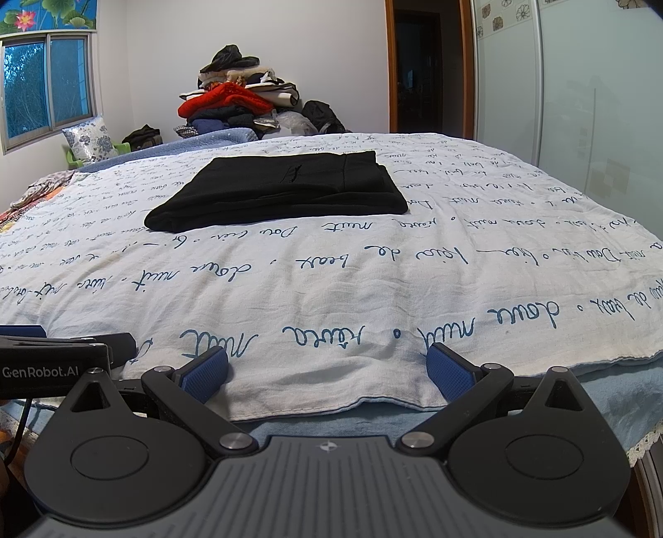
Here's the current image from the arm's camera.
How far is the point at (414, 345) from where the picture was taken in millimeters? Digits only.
175

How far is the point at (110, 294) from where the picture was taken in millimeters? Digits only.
215

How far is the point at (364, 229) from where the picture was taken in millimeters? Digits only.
285

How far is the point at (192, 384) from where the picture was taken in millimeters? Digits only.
103

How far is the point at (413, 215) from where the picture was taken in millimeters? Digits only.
312

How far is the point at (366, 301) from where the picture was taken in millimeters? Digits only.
197

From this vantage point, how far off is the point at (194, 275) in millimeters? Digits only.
230

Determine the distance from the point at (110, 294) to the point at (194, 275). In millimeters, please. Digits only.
80

